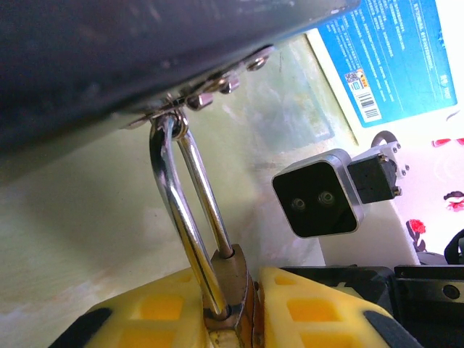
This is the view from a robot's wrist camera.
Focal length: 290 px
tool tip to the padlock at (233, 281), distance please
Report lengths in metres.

Roughly 0.020 m.

